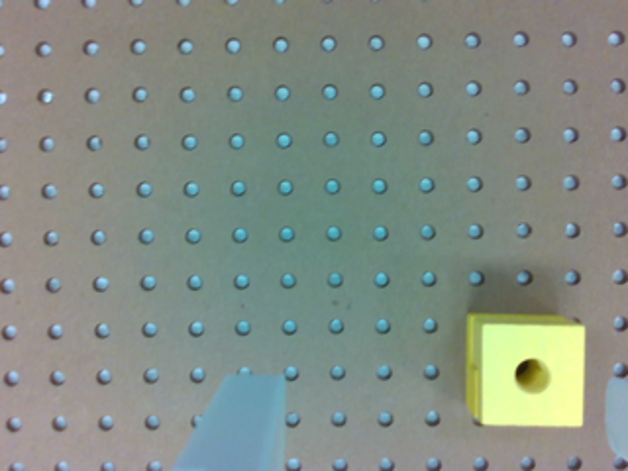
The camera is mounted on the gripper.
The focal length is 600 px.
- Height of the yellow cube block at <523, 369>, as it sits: 0.035 m
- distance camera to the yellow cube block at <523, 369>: 0.380 m
